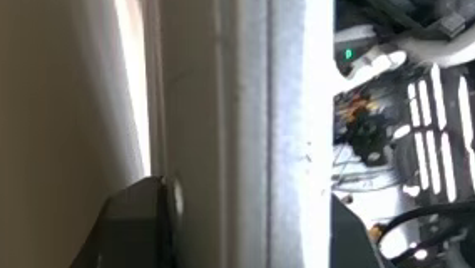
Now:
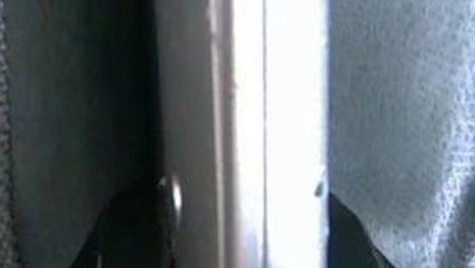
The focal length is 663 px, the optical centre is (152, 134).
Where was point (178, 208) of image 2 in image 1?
on the gripper
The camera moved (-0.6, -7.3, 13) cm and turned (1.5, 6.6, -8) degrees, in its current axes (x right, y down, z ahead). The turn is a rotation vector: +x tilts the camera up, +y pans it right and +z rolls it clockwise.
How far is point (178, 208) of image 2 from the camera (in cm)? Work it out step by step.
Match in image 1: it moves with the camera, so can't triangulate
Estimated depth ≈ 6.2 cm
